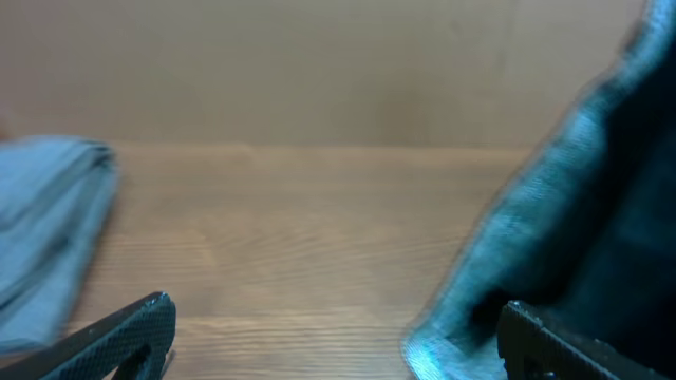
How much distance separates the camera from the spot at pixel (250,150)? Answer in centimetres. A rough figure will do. 58 centimetres
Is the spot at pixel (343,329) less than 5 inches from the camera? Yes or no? no
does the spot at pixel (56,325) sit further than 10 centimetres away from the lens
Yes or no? yes
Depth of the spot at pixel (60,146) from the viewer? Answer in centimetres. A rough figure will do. 36 centimetres
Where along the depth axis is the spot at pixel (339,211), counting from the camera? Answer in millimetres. 440 millimetres
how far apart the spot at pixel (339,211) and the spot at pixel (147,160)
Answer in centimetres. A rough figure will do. 32 centimetres
